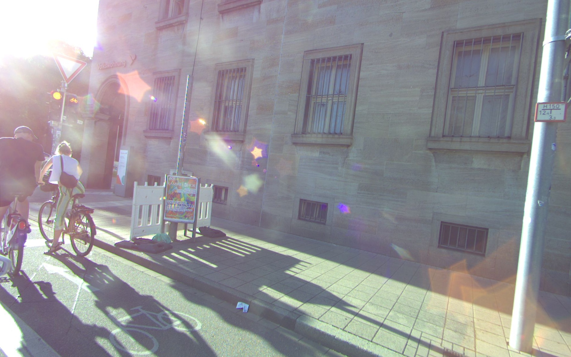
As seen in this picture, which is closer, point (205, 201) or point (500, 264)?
point (500, 264)

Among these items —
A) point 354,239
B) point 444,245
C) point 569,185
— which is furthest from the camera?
point 354,239

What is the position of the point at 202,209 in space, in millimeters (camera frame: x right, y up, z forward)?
(-1962, -520, 6875)

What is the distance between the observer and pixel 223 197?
952 centimetres

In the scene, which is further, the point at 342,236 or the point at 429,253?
the point at 342,236

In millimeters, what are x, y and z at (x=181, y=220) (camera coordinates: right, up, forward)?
(-2077, -647, 5798)

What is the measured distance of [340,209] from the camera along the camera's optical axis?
23.5ft

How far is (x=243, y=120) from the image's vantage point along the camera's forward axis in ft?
29.1

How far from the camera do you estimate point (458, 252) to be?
5866 millimetres

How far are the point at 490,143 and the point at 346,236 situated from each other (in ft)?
11.3

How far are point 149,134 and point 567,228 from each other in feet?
39.5

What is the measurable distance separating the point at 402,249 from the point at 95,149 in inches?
549

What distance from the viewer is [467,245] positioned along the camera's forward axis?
587 cm

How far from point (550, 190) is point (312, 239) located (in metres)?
5.00

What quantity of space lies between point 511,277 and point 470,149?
239 cm

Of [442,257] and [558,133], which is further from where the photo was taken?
[442,257]

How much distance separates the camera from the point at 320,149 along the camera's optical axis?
7.56 m

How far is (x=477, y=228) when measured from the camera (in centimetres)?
589

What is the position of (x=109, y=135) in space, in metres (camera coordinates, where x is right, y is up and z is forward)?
(-8.69, 2.42, 14.40)

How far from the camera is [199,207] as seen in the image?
6.19 meters

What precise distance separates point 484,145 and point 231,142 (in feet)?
21.4

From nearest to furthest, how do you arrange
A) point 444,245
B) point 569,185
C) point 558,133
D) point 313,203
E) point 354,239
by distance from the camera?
point 558,133 → point 569,185 → point 444,245 → point 354,239 → point 313,203

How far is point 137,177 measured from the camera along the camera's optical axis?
1159 centimetres
